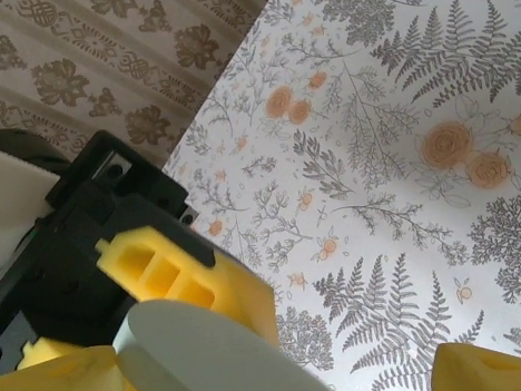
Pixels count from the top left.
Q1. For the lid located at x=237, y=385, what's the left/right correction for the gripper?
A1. Left: 0.9 centimeters.

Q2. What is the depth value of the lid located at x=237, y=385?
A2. 9.2 centimeters.

